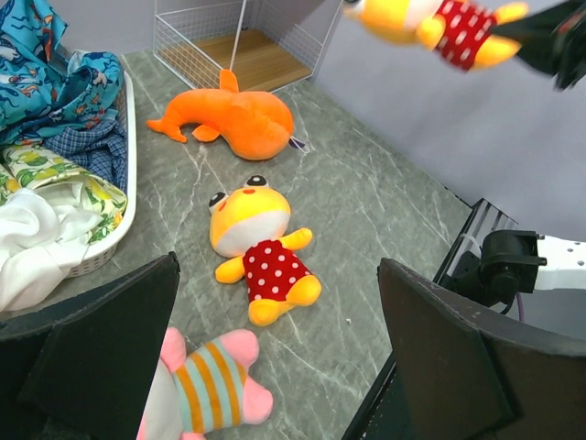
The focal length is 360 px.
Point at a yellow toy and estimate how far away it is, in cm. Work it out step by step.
Location: (249, 220)
Opposite edges: (233, 192), (290, 309)
Size in pixels = sqrt((290 - 233)^2 + (309 - 192)^2) = 130 px
True size: about 16.8 cm
Distance from the camera = focal length * true size / size in pixels = 360 * 16.8 / 130 = 46.5 cm
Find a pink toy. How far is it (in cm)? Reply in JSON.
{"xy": [204, 391], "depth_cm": 33.6}
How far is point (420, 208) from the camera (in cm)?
70.5
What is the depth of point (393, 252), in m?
0.611
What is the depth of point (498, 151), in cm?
72.1
